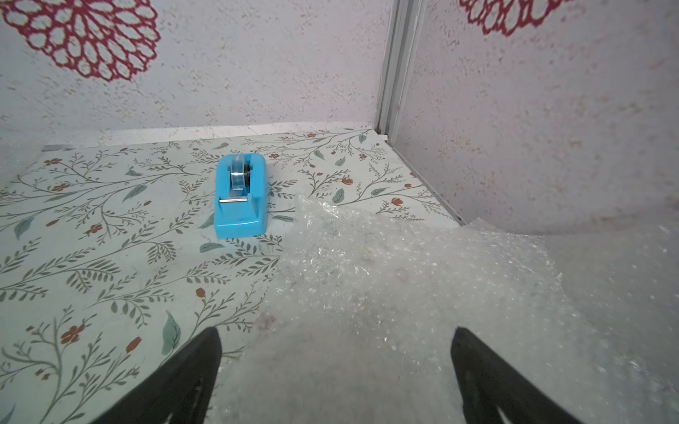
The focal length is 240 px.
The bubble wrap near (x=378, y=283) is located 131 mm from the end effector's fingertips.
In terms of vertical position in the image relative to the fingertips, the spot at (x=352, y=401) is further down.
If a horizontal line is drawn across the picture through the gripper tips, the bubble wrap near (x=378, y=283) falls above it.
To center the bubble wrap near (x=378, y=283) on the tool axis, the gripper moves 37 mm to the right and 69 mm down.
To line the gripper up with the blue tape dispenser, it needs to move 95 mm to the left.
